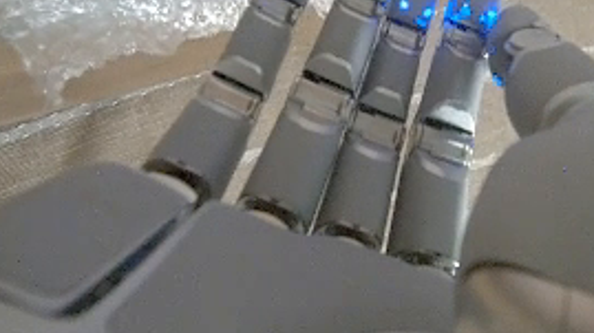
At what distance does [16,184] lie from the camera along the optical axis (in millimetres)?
569

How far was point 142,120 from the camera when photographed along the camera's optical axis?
593 millimetres

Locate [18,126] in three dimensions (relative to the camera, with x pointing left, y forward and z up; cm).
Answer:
(28.0, 57.0, 4.2)

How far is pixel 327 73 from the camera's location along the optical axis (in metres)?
0.120

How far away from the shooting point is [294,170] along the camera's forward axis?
10.9cm

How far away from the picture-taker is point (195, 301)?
0.216ft

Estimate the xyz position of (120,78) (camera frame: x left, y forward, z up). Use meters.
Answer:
(0.166, 0.512, 0.082)

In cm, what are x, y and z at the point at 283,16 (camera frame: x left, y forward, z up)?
(0.3, 12.5, 3.6)

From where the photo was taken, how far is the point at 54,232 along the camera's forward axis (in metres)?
0.071

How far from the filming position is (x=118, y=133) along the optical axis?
23.15 inches

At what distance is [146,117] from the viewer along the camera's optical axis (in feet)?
1.948

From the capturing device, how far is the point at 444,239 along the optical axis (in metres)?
0.106
